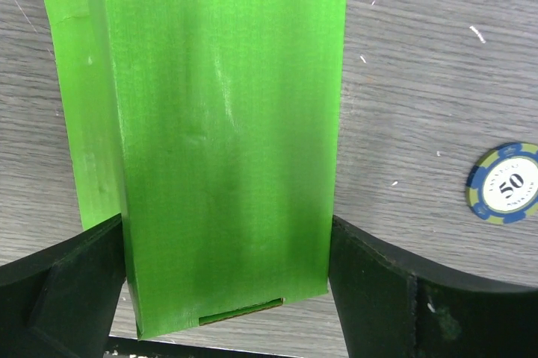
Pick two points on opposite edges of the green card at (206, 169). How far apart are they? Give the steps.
True span ~ 11.0 cm
Edge pixels: (74, 169), (335, 169)
Apparent span = 335 - 74 = 261 px
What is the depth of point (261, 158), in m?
0.11
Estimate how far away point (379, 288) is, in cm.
9.2
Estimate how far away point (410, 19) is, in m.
0.13
